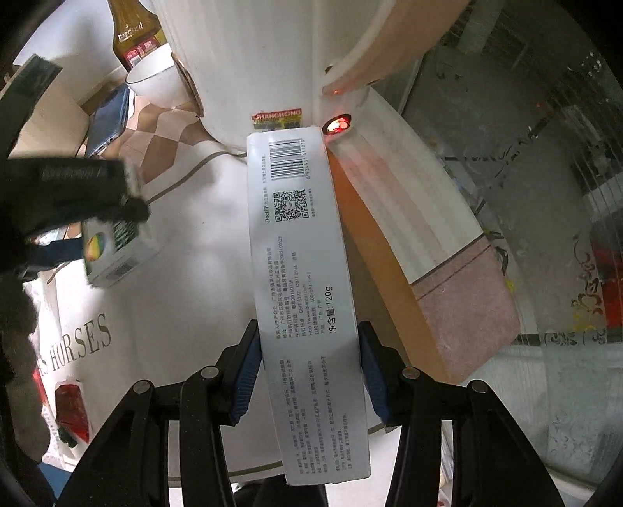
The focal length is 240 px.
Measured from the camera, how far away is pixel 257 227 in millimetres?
117

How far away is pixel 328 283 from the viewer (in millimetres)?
109

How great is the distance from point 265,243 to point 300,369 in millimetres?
61

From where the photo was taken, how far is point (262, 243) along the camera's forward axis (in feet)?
0.378

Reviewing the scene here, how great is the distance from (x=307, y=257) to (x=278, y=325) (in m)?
0.034

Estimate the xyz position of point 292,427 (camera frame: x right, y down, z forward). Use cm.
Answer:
(-0.9, 8.4, 10.5)

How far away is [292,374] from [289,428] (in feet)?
0.121

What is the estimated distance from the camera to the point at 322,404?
10.4cm

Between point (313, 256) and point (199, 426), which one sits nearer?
point (199, 426)

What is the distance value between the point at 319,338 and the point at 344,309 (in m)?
0.017

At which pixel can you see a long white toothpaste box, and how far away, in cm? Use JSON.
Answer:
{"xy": [304, 273], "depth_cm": 11.1}

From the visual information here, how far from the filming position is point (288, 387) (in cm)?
10.1

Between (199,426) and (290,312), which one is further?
(290,312)

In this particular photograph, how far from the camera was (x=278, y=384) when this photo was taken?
10.1 cm

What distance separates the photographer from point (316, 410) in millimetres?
105

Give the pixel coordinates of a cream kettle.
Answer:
(249, 58)

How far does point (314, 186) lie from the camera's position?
0.380ft

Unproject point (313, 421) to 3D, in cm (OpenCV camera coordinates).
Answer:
(0.2, 8.0, 10.5)
